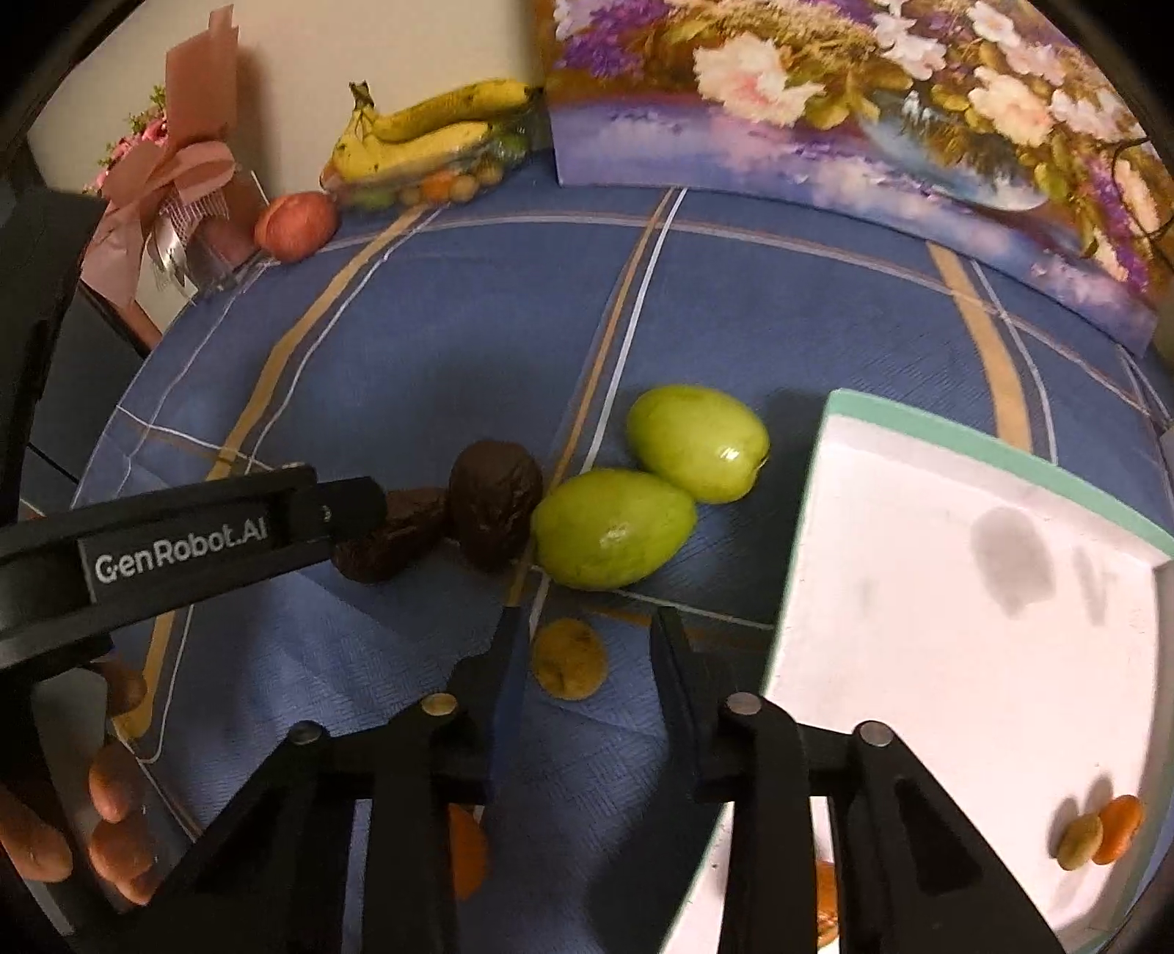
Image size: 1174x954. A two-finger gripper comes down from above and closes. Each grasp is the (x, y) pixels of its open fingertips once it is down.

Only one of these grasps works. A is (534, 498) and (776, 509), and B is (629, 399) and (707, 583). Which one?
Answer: B

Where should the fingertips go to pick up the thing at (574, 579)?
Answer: [[587, 463], [727, 550]]

